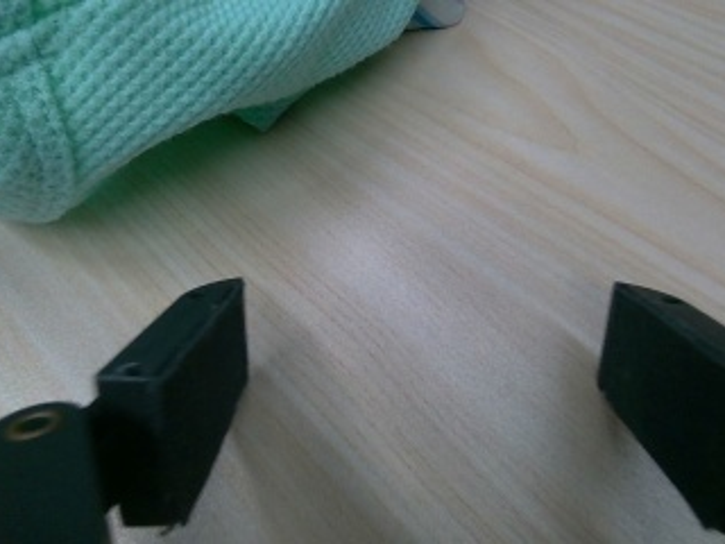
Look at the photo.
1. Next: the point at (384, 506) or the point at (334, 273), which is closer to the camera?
point at (384, 506)
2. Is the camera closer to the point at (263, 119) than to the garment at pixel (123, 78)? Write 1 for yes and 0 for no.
0
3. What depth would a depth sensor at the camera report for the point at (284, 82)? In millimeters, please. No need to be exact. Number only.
121
